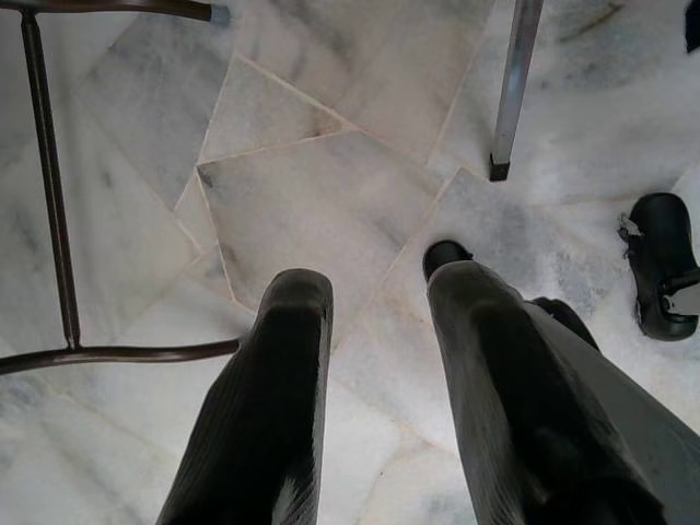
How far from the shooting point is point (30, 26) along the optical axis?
0.522 meters

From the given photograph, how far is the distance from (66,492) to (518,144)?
92.8 cm

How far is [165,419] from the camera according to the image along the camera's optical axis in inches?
27.99

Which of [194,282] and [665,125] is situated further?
[194,282]

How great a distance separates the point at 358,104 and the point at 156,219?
0.344 meters

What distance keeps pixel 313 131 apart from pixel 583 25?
0.373 meters

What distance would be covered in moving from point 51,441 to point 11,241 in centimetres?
34.5

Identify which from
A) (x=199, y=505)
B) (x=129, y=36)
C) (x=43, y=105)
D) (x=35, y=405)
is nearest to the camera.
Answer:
(x=199, y=505)

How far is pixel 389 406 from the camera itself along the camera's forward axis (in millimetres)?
657

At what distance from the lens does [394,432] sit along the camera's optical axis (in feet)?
2.174

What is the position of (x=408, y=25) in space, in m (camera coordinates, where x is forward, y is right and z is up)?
(0.585, 0.068, 0.314)

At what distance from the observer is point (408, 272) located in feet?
2.059

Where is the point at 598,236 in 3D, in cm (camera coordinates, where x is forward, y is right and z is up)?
(59.3, 32.4, 3.4)

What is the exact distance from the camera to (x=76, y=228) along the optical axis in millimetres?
683

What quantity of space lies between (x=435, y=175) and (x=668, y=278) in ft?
1.041

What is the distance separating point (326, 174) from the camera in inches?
24.59

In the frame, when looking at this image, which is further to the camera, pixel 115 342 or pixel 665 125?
pixel 115 342

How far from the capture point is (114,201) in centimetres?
67.0

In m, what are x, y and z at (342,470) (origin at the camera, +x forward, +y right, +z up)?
(0.684, -0.022, -0.323)

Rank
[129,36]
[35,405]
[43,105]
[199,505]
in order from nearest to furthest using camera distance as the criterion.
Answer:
1. [199,505]
2. [43,105]
3. [129,36]
4. [35,405]

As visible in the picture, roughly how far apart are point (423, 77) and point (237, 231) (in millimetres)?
338

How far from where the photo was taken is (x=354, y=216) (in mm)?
627
